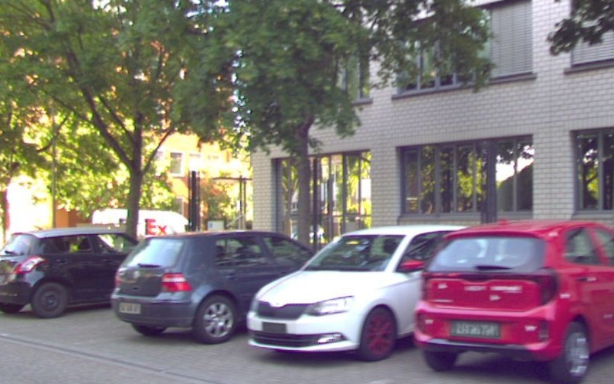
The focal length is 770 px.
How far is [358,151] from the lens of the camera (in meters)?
23.5

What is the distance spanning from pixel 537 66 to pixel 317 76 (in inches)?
342

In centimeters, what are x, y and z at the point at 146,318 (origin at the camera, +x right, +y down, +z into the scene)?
(-201, 157, 995)

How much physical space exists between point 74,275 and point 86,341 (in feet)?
8.50

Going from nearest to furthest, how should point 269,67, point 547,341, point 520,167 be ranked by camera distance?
point 547,341 < point 269,67 < point 520,167

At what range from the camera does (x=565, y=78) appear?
18.5 metres

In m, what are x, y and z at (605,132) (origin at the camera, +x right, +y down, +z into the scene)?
(7.13, -1.39, 17.88)

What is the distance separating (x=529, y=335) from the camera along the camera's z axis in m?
6.54

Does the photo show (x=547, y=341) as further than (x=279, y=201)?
No

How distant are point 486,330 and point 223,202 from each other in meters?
54.2

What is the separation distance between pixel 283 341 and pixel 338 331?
2.02ft

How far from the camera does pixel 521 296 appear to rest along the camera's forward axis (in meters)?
6.65

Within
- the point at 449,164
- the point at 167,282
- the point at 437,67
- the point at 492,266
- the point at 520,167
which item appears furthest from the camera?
the point at 449,164

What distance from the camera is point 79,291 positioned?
13.8m

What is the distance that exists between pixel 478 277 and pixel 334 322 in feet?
5.98

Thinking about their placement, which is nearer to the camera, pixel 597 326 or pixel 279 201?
pixel 597 326

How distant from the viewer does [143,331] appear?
1007 centimetres

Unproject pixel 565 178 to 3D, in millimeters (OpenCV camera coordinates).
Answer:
(6350, -343, 18396)

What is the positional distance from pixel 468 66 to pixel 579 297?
11448 mm

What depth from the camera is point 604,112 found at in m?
17.7

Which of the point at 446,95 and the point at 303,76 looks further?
the point at 446,95

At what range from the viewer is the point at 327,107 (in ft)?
41.4

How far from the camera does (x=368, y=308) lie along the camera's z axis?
8258mm
